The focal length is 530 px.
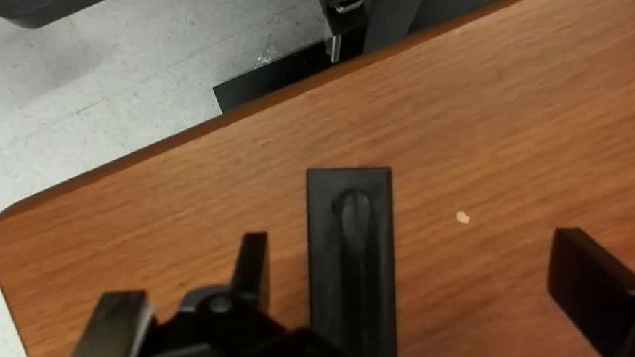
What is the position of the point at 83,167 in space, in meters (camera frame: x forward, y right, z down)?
(0.957, -0.420, -0.019)

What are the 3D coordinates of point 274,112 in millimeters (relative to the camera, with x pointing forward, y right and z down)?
(218, -18, -27)

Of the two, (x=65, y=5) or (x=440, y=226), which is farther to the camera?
(x=65, y=5)

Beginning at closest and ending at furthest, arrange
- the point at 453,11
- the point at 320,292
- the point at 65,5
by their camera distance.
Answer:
the point at 320,292 < the point at 65,5 < the point at 453,11

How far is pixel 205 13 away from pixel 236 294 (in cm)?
91.1

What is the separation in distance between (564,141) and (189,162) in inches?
5.98

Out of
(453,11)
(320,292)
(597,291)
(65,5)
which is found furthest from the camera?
(453,11)

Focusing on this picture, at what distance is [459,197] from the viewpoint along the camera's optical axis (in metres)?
0.215

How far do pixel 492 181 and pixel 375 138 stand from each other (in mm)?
50

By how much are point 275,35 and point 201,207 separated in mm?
783

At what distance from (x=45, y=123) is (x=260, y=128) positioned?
2.882 ft

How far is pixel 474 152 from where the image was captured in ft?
0.708

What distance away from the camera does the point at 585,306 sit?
14.4 cm

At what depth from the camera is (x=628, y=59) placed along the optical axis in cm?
21.5

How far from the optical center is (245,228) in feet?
0.712

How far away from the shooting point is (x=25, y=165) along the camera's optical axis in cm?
96.0

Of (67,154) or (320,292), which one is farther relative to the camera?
(67,154)

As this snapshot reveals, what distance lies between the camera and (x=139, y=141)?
0.954 m

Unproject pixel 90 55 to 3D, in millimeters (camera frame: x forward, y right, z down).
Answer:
(957, -405, -219)

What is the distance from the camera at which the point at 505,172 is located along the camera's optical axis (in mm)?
215

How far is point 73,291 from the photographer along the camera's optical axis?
0.218 m

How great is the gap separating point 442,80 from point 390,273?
81 mm
